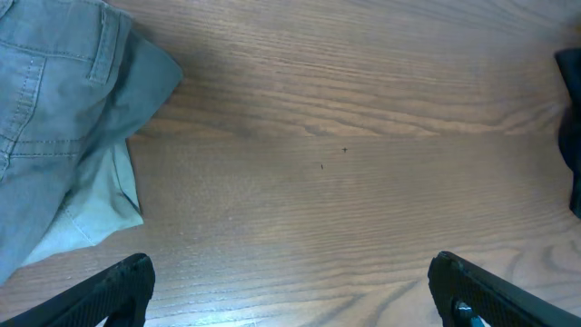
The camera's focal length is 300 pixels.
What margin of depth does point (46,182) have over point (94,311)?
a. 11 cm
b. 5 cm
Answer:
a. 11 cm
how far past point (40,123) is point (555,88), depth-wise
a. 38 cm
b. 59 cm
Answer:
a. 38 cm
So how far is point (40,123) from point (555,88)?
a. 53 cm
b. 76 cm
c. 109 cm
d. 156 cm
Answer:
b. 76 cm
